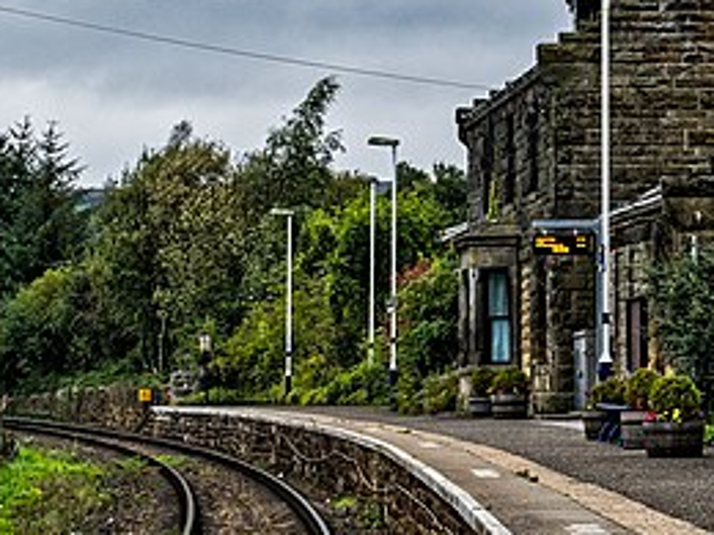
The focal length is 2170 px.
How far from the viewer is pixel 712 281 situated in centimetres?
2837

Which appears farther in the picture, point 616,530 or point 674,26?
point 674,26

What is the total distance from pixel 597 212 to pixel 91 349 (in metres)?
43.7

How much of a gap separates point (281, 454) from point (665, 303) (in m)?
11.9

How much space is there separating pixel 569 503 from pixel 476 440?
467 inches

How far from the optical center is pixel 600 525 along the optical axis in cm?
1486

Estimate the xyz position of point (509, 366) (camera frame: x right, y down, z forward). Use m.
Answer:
(2.98, 1.93, 42.43)

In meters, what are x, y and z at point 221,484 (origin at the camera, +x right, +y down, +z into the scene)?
(-2.08, 3.34, 33.95)

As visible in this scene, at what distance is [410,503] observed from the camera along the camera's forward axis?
72.2ft

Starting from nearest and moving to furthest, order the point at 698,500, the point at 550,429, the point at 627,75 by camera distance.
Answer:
the point at 698,500, the point at 550,429, the point at 627,75

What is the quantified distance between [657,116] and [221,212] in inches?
1439

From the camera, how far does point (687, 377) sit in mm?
26592

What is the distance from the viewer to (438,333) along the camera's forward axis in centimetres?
5022

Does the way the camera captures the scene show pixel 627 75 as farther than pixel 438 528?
Yes

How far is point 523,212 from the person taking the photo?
43.2 m

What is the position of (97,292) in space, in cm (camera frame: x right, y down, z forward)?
(-923, 86, 7875)

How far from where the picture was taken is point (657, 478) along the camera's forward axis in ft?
65.0

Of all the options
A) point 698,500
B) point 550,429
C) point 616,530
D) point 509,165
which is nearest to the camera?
point 616,530

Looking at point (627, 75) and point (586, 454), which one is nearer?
point (586, 454)

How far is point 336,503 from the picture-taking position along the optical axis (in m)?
28.8

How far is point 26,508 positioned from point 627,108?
15.2 meters

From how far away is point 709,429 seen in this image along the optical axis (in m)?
26.5

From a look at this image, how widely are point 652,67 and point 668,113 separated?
2.98ft
